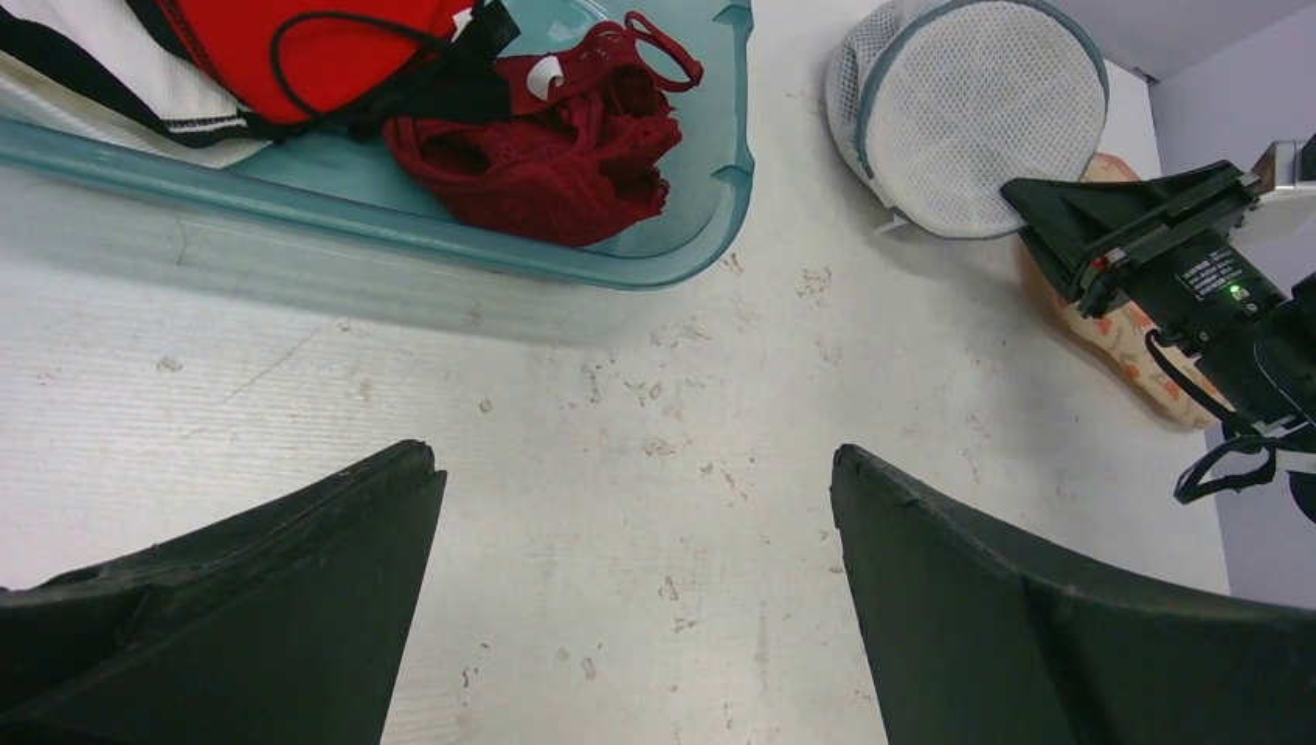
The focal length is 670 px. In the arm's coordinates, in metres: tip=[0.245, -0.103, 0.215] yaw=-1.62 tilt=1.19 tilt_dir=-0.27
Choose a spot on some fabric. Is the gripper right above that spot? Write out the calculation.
Fabric: pixel (545, 177)
Spot straight below the gripper: (440, 506)
Error right in the image ≈ 0.011 m
Error up in the image ≈ 0.130 m
Image right, in the arm's axes = (cos(yaw), sin(yaw)) = (cos(-1.62), sin(-1.62)) = (-0.049, -0.999)
Image up, in the arm's axes = (-sin(yaw), cos(yaw)) = (0.999, -0.049)
Move = error right × image right + error up × image up = 0.011 × (-0.049, -0.999) + 0.130 × (0.999, -0.049) = (0.129, -0.017) m
New position = tip + move = (0.245, -0.103) + (0.129, -0.017) = (0.374, -0.120) m
Distance to move = √(0.129² + (-0.017)²) = 0.130 m
Lined up (within 0.02 m)? 0.130 ≥ 0.02, so no
